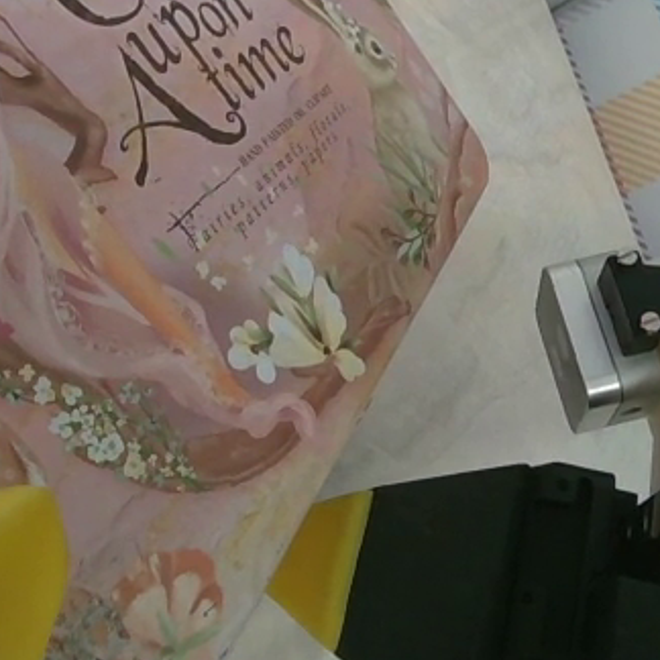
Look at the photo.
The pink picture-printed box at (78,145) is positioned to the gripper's left.
